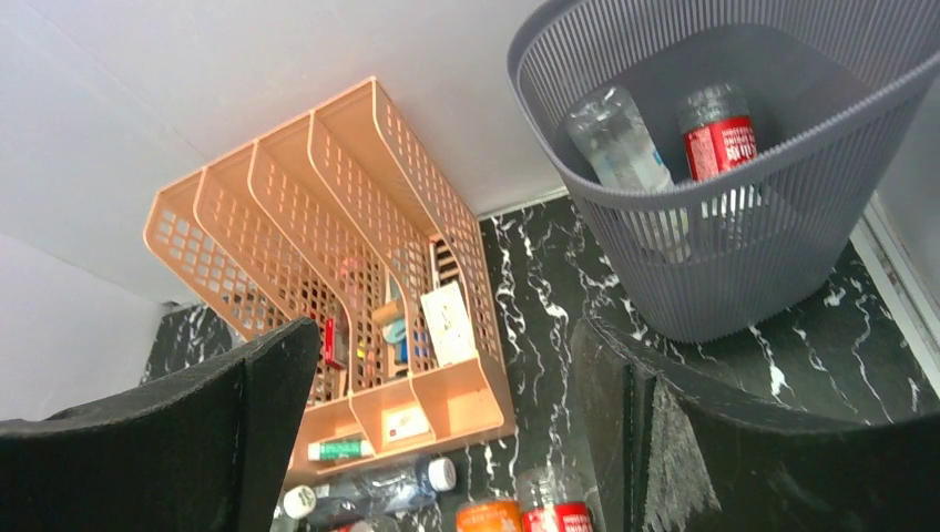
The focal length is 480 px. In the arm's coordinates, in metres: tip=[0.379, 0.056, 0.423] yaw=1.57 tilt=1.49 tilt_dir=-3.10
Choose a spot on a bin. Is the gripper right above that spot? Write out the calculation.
Bin: pixel (709, 277)
Where the gripper would land: (649, 504)
Error right in the image ≈ 0.099 m
Error up in the image ≈ 0.132 m
Image right, in the arm's axes = (cos(yaw), sin(yaw)) = (cos(1.57), sin(1.57)) = (0.001, 1.000)
Image up, in the arm's axes = (-sin(yaw), cos(yaw)) = (-1.000, 0.001)
Move = error right * image right + error up * image up = 0.099 * (0.001, 1.000) + 0.132 * (-1.000, 0.001) = (-0.132, 0.099) m
New position = tip + move = (0.379, 0.056) + (-0.132, 0.099) = (0.247, 0.155) m
Length of the move = sqrt((-0.132)^2 + 0.099^2) = 0.165 m
Lined up (within 0.02 m)? 0.165 >= 0.02, so no
